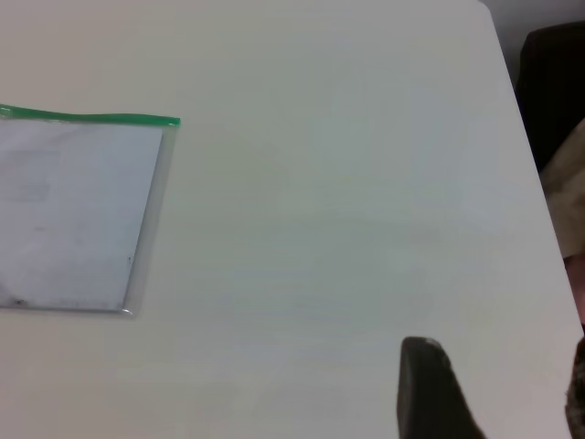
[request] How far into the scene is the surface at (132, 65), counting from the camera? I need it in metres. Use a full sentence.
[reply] Relative to the camera, the surface at (132, 65) sits at a depth of 0.668 metres.
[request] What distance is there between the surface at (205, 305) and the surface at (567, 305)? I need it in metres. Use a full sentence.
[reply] The 3D distance between the surface at (205, 305) and the surface at (567, 305) comes to 0.332 metres.
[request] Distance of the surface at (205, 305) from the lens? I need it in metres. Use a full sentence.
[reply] In camera coordinates, the surface at (205, 305) has a depth of 0.506 metres.
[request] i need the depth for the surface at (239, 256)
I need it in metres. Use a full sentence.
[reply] From the lens, the surface at (239, 256) is about 0.534 metres away.
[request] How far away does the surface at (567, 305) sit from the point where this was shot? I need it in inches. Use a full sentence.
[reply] The camera sees the surface at (567, 305) at a depth of 20.3 inches.
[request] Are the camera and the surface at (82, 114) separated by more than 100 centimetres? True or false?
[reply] False
